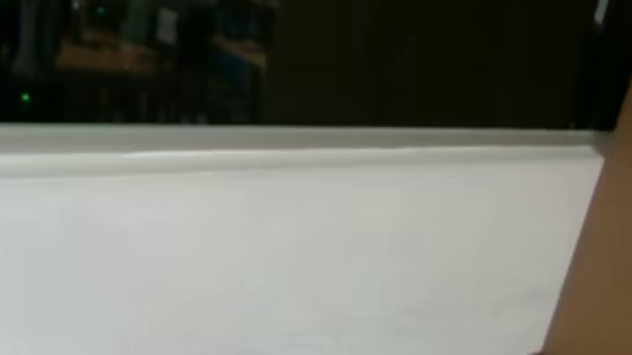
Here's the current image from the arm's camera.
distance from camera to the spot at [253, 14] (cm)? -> 84.6 centimeters
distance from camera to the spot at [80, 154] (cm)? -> 56.2 centimeters
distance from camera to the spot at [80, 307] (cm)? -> 60.2 centimeters
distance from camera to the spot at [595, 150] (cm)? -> 107.8 centimeters
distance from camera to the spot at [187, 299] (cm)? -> 67.0 centimeters
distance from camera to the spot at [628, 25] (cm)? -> 106.8 centimeters
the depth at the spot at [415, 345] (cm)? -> 94.1 centimeters
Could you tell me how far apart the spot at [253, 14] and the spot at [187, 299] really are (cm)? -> 35.3 centimeters
